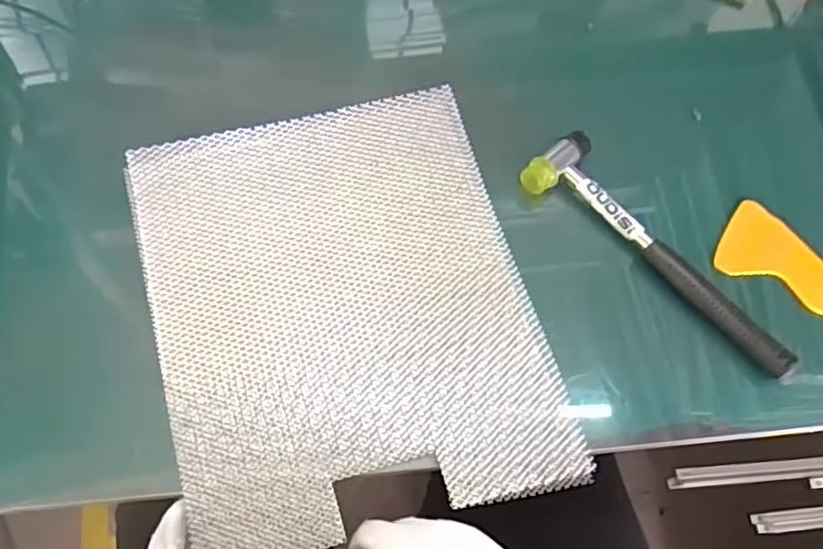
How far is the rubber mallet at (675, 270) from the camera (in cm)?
48.3
